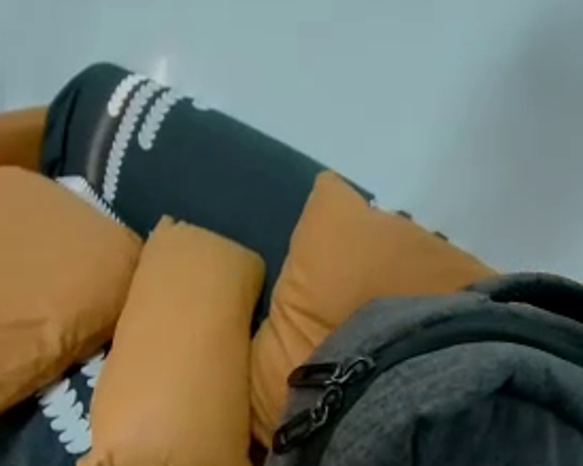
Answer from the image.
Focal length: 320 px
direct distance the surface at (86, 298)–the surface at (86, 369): 9.9 centimeters
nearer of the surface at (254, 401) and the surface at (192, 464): the surface at (192, 464)
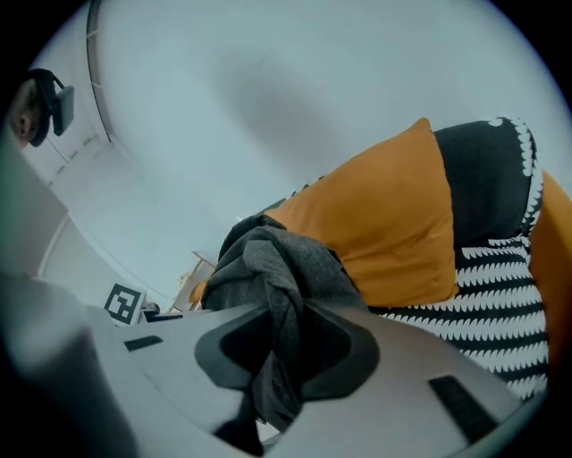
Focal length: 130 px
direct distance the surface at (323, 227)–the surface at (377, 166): 17.5 centimeters
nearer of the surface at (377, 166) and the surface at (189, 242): the surface at (377, 166)
